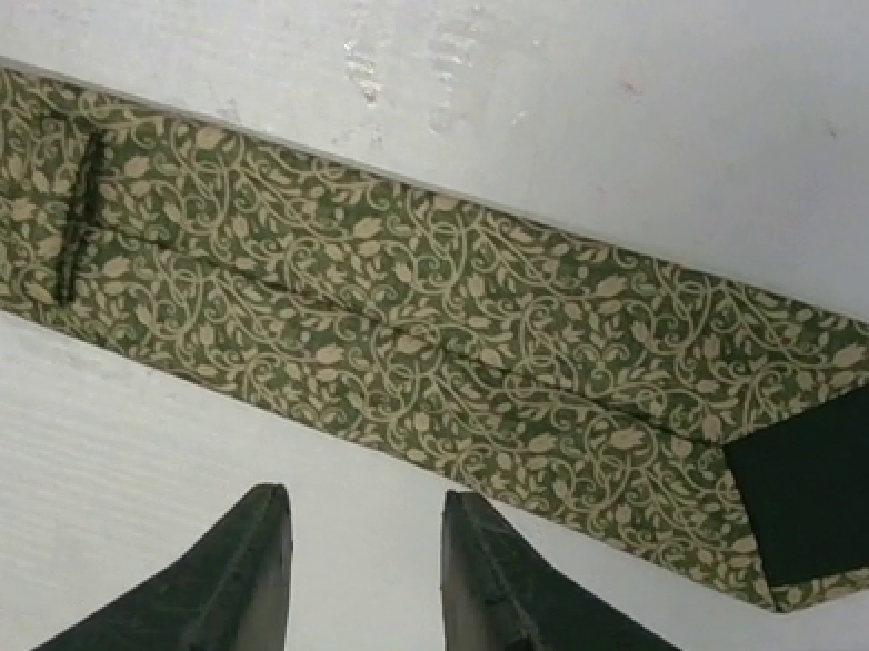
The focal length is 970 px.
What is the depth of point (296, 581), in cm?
28.2
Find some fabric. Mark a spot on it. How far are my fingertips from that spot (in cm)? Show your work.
Where the fingertips would meet: pixel (361, 508), depth ≈ 14.9 cm
Fabric: pixel (556, 367), depth ≈ 24.4 cm
Ahead = object depth − fingertip depth = 24.4 − 14.9 = 9.5 cm
Right of the fingertips ≈ 4.7 cm
Down from the fingertips ≈ -2.4 cm
Total distance = √(ahead² + right² + down²) = √(9.5² + 4.7² + (-2.4)²) = 10.9 cm
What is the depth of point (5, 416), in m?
0.28
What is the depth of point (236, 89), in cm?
23.2
